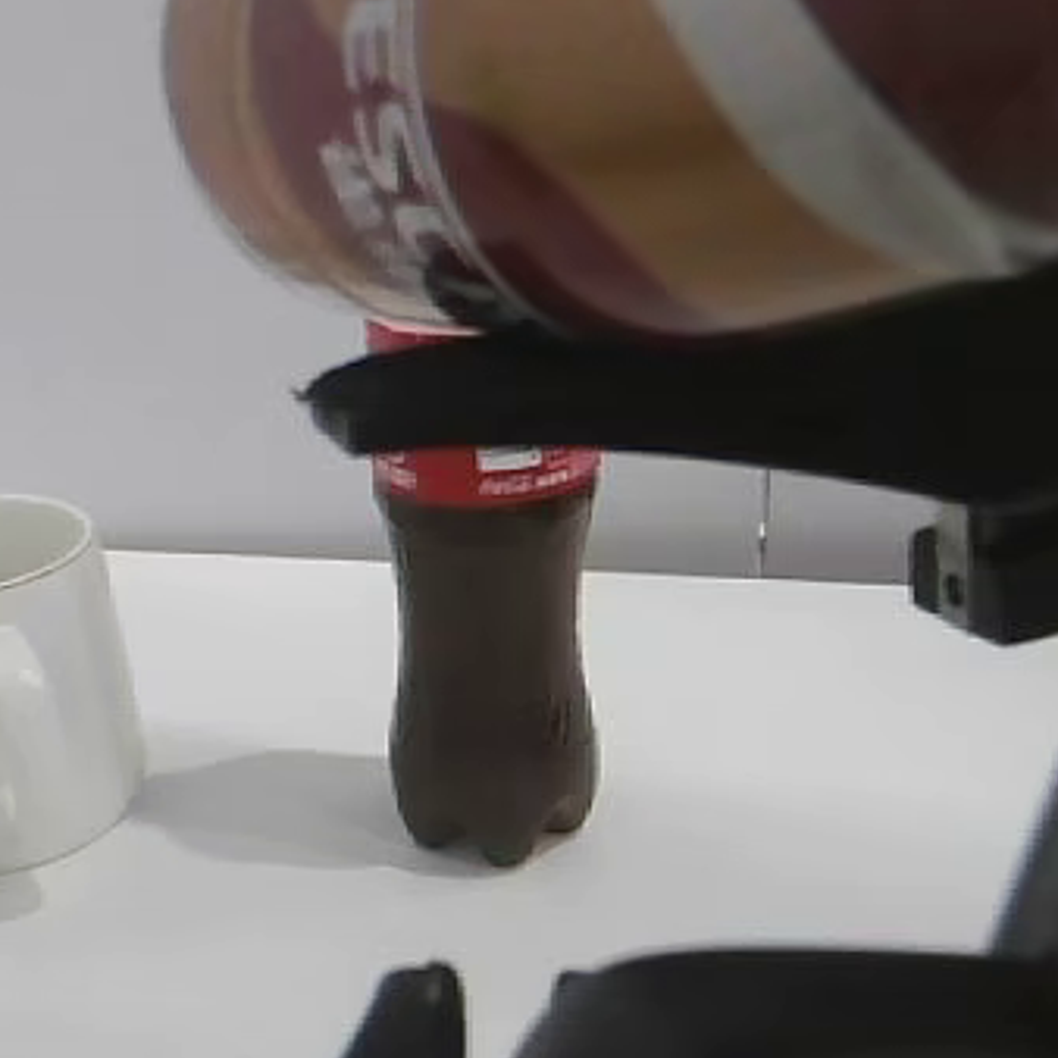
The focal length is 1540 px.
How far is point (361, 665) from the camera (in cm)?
56.1
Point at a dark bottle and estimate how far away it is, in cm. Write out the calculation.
Location: (489, 734)
Opposite edges: (402, 657), (580, 657)
Size in the image = 580 - 402 = 178 px
Physical size: about 5.0 cm
Depth = focal length * physical size / size in the image = 1540 * 5.0 / 178 = 43.3 cm
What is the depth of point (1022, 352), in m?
0.157
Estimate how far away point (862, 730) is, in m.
0.509
